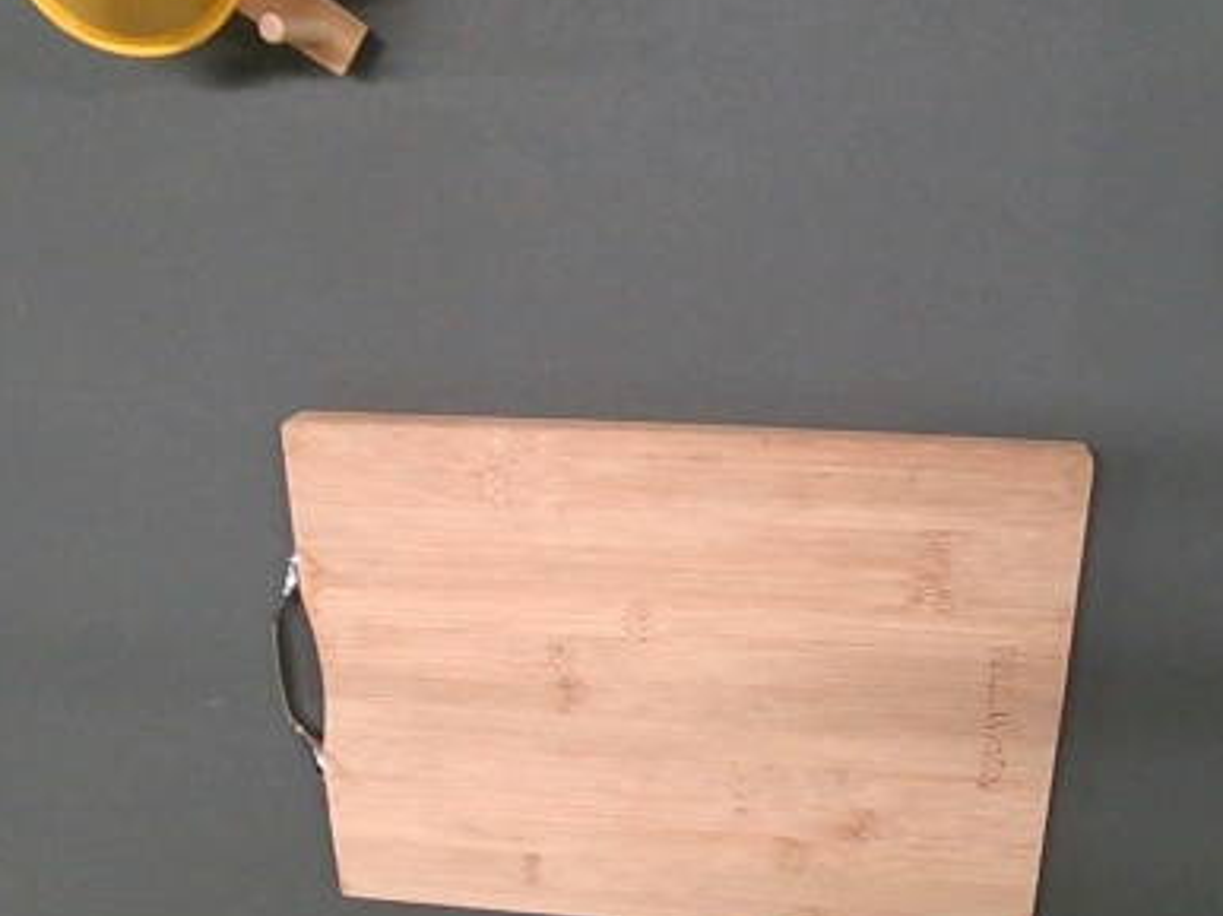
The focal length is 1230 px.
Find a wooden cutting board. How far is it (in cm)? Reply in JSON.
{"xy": [679, 676], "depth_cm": 53.4}
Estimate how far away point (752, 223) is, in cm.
47.2
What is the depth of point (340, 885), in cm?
60.1
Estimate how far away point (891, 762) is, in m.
0.54
